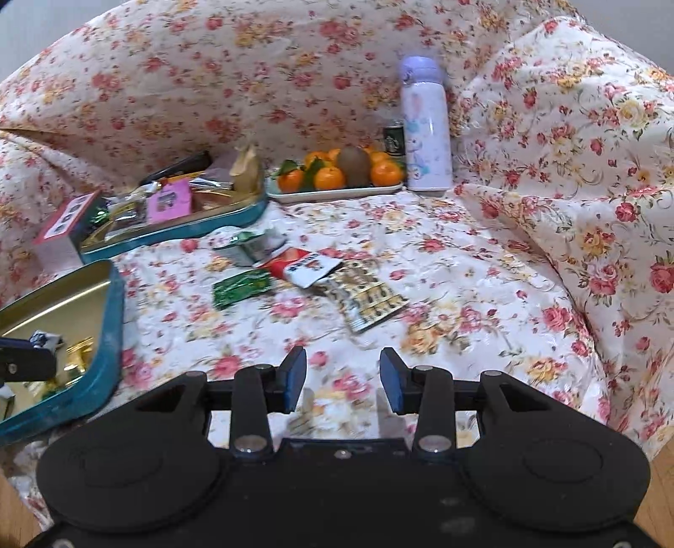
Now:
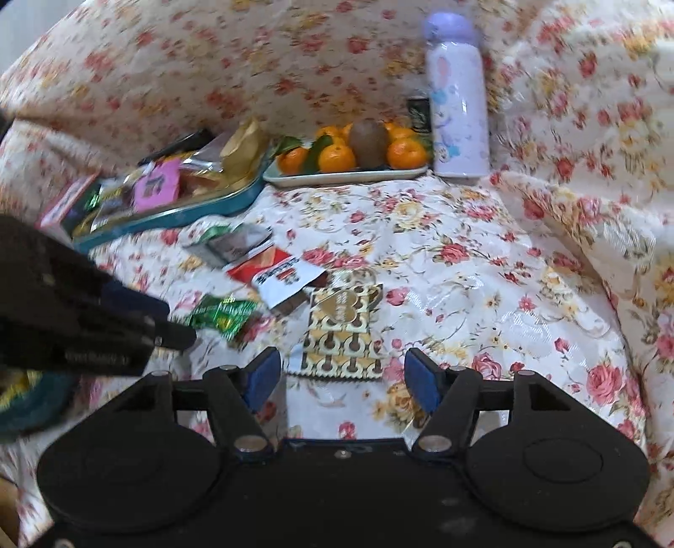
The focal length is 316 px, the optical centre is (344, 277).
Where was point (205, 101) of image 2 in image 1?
[205, 127]
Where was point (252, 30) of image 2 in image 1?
[253, 64]
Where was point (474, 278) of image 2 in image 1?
[452, 259]
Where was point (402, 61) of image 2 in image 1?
[379, 96]
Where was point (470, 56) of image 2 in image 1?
[438, 92]
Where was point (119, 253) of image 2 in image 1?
[137, 261]
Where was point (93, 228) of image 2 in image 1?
[106, 239]
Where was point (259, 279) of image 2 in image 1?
[291, 269]
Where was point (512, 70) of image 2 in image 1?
[470, 102]
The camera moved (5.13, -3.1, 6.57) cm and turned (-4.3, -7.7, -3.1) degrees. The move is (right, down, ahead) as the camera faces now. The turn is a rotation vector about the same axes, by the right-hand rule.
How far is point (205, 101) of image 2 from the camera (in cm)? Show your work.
Match in image 1: (205, 127)
Lens distortion: too large to triangulate
Depth by eye ≈ 38.0 cm
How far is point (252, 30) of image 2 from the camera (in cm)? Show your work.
Match in image 1: (253, 64)
Lens distortion: too large to triangulate
Depth by eye ≈ 29.6 cm
